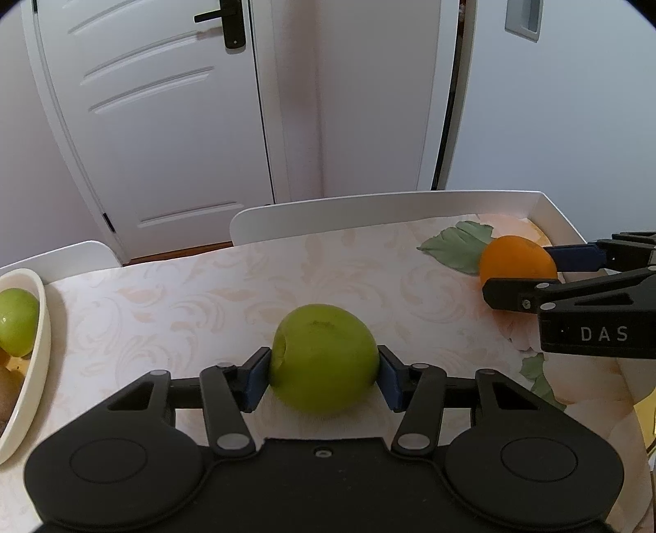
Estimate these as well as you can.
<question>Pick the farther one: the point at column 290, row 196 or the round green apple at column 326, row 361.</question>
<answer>the point at column 290, row 196</answer>
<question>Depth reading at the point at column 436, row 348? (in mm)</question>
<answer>around 174 millimetres</answer>
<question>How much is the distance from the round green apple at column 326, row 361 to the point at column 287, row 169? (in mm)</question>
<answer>around 1094 millimetres</answer>
